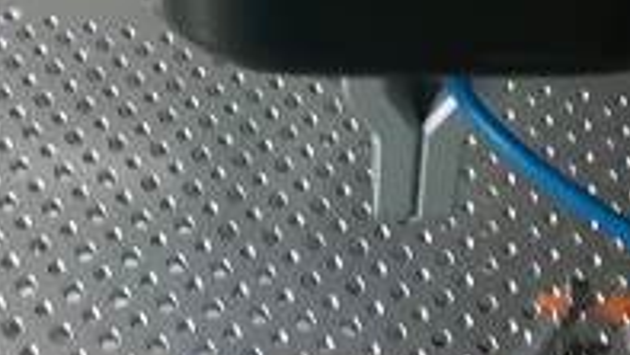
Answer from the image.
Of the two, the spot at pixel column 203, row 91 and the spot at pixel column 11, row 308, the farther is the spot at pixel column 203, row 91.
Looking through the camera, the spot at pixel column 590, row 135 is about 0.491 m away.
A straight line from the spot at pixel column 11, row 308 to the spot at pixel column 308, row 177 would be 0.144 m long.
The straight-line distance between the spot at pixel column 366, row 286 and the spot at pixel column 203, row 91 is 0.132 m.
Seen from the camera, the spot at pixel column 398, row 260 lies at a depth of 0.449 m.
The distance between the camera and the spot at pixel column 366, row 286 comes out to 0.434 m.
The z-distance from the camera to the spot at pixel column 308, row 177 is 0.464 m.
